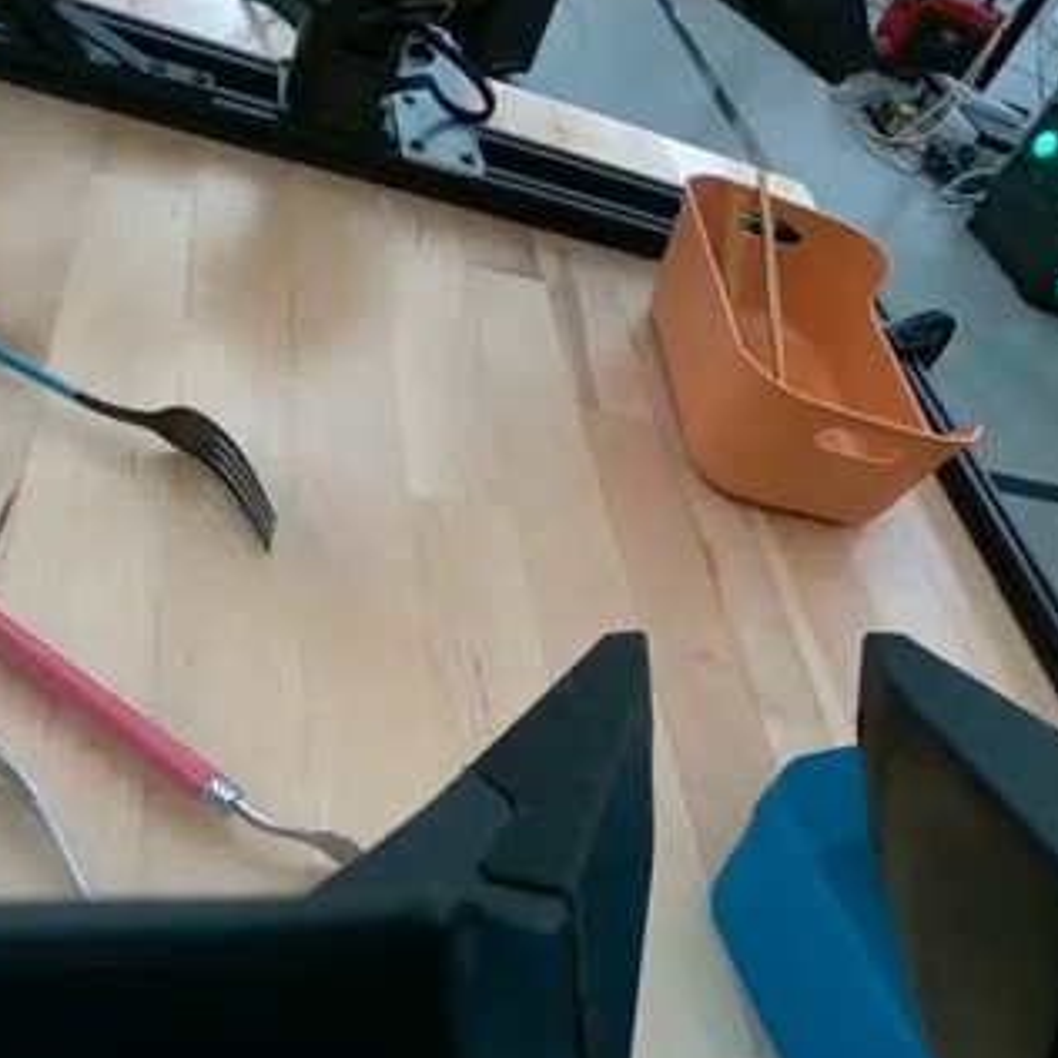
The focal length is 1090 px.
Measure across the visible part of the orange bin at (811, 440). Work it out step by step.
Actual span ~ 22.0 cm
Edge pixels: (693, 177), (873, 518)
Span in the image = sqrt((873 - 693)**2 + (518 - 177)**2) = 386 px
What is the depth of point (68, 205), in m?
0.49
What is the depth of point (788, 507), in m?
0.57
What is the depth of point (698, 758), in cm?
42.7
